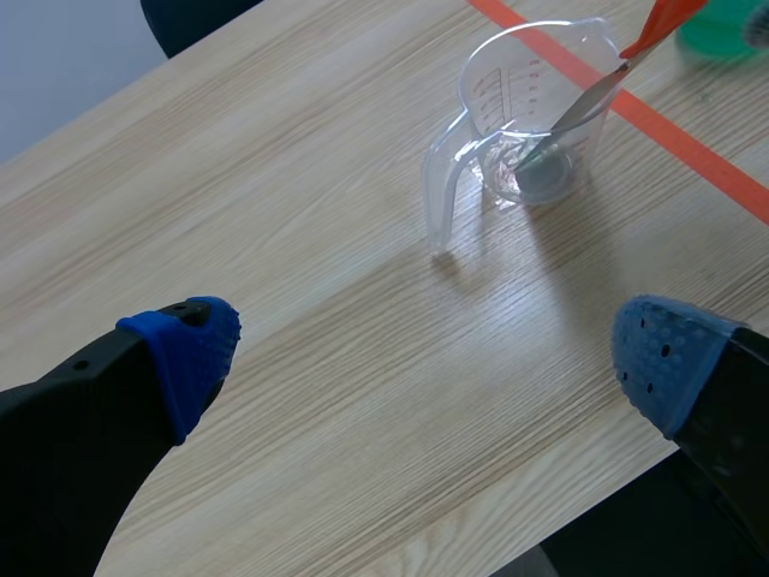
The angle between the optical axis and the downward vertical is 30°.
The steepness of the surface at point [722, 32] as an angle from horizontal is 89°.
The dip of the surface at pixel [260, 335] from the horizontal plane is 0°.
